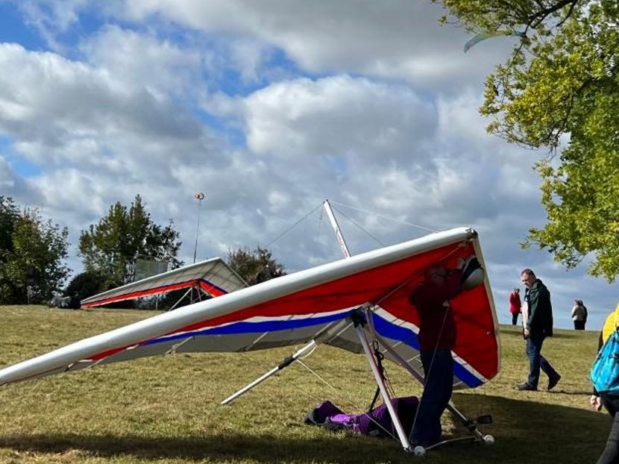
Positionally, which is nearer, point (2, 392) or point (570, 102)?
point (2, 392)

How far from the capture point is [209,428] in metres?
9.27

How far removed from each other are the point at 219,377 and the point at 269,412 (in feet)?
10.4

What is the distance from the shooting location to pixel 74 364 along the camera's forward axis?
26.6 ft

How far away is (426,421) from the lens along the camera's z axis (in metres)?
8.94

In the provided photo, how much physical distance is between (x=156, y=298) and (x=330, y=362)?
64.6ft

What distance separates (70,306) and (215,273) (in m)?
21.5

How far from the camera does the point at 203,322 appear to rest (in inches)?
314

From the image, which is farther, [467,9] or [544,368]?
[467,9]

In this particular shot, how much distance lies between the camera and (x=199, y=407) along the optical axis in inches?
409

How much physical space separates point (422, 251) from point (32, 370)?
3972 millimetres

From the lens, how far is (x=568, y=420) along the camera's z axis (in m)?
11.8

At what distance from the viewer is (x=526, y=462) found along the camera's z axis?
29.3 ft

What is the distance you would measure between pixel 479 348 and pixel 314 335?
2157 mm

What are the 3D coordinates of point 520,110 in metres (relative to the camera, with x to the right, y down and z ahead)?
(4.64, -2.75, 18.46)

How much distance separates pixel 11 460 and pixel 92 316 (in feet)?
61.1

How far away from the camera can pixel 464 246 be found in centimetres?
881

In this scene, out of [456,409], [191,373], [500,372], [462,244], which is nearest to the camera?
[462,244]

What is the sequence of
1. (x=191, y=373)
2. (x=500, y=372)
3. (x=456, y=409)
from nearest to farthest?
1. (x=456, y=409)
2. (x=191, y=373)
3. (x=500, y=372)

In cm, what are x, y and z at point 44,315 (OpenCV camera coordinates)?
(-787, 244, 2423)

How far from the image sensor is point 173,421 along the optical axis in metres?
9.41

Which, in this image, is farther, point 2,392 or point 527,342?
point 527,342

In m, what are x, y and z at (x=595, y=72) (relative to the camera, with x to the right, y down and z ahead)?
(6.09, -3.46, 17.90)
